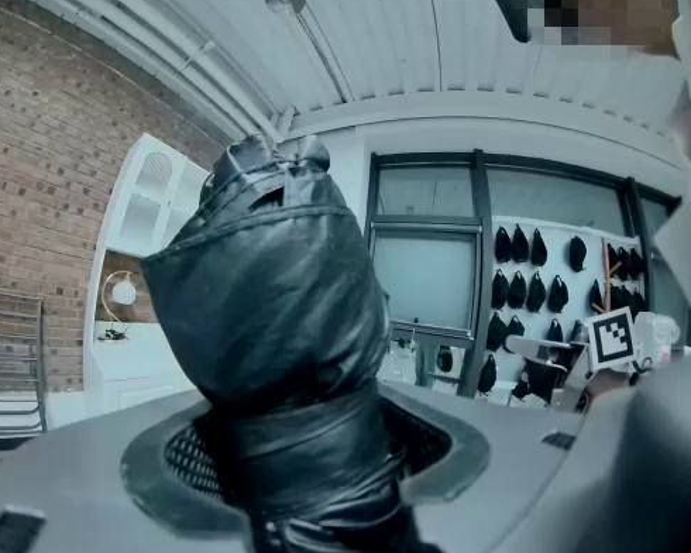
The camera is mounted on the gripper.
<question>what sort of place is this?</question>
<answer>it's an indoor room with a brick wall, white cabinets and a ribbed white ceiling.</answer>
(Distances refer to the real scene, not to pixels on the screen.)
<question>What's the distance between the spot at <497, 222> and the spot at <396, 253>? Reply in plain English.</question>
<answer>Straight-line distance, the spot at <497, 222> to the spot at <396, 253>: 2.9 ft.</answer>
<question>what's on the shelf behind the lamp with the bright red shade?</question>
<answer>the lamp's shade isn't red, it's a round white globe.</answer>
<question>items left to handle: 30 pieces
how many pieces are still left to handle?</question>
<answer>30 pieces</answer>
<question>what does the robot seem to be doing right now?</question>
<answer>handling a black, leathery item</answer>
